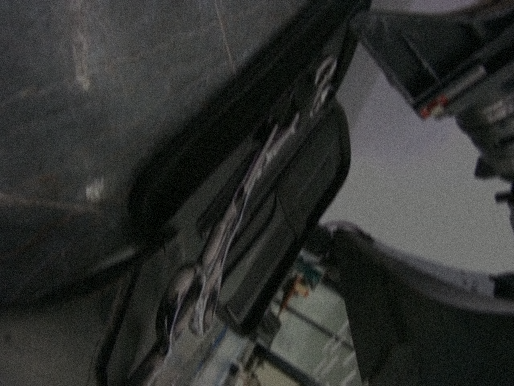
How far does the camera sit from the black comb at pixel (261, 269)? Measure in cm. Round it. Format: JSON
{"result_cm": 24}
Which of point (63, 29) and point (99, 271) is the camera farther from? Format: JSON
{"result": "point (99, 271)"}
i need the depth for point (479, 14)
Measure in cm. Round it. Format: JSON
{"result_cm": 21}
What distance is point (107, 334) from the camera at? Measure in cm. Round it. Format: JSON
{"result_cm": 8}
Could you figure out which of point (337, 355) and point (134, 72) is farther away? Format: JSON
{"result": "point (337, 355)"}
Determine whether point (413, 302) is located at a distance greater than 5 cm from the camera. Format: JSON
{"result": true}
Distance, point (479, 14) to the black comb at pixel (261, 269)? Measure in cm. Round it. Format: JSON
{"result_cm": 24}
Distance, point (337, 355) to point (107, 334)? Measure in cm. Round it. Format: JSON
{"result_cm": 452}
